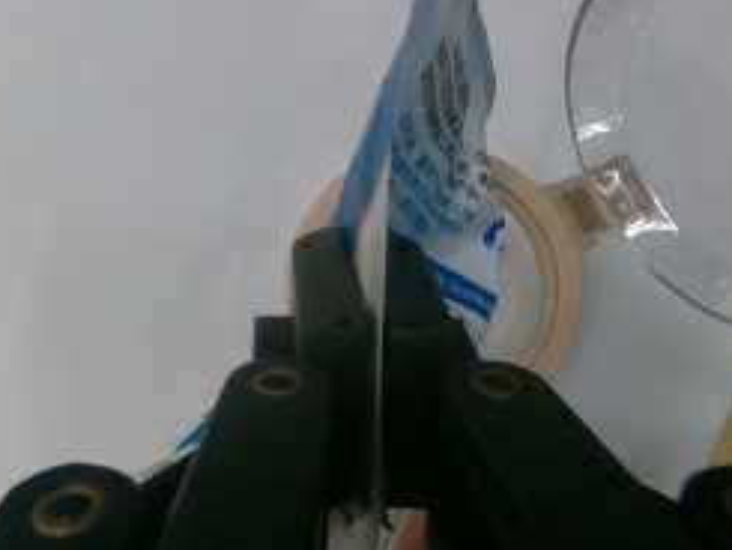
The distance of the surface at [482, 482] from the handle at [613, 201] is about 10.8 cm.
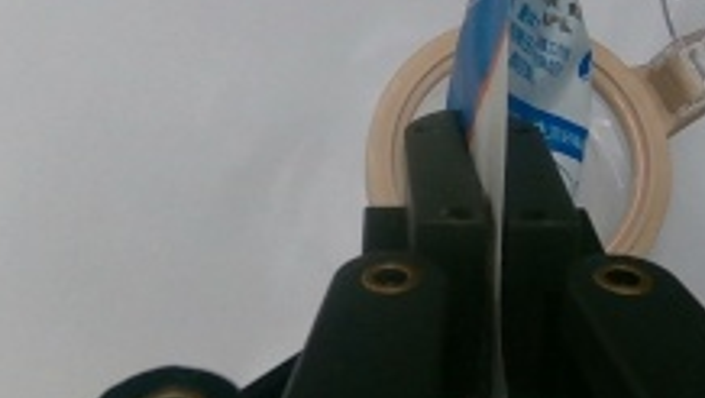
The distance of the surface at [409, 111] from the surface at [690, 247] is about 15.3 cm.
